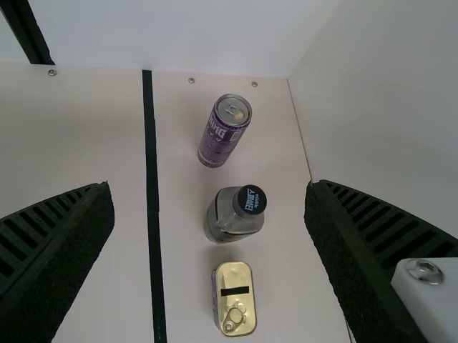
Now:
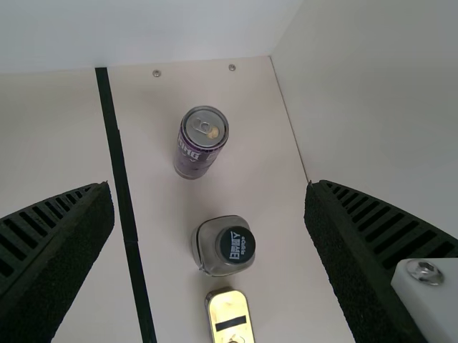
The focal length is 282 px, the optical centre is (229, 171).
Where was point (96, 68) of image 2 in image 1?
[143, 70]
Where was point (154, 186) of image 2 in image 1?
[179, 168]
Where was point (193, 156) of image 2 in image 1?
[220, 135]
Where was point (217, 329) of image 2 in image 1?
[222, 294]
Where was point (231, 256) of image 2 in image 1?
[246, 207]
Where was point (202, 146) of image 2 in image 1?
[230, 123]
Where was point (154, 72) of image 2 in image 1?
[189, 79]
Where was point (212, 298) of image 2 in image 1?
[221, 265]
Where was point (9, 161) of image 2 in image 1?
[63, 131]
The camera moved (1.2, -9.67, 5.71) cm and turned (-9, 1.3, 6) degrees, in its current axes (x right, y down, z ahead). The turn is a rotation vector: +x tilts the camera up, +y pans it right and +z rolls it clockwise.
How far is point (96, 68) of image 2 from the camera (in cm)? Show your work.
In image 1: (143, 70)
Lens distortion: small
Corrected for the turn = (143, 70) rotated by (9, -1.3, -6) degrees = (116, 27)
Disparity in y = 27 - 68 = -41 px
Pixels from centre = 27 - 171 = -144 px
Depth = (focal length * move down - pixels from centre * move ahead) / disparity = (282 * (-9.67) - (-144) * 5.71) / (-41) = (-2726.94 - (-822.24)) / (-41) = -1904.7 / (-41) = 46.5 cm
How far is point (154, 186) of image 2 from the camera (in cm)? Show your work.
In image 1: (179, 168)
Lens distortion: small
Corrected for the turn = (179, 168) rotated by (9, -1.3, -6) degrees = (169, 129)
Disparity in y = 129 - 186 = -57 px
Pixels from centre = 129 - 171 = -42 px
Depth = (focal length * move down - pixels from centre * move ahead) / disparity = (282 * (-9.67) - (-42) * 5.71) / (-57) = (-2726.94 - (-239.82)) / (-57) = -2487.12 / (-57) = 43.6 cm
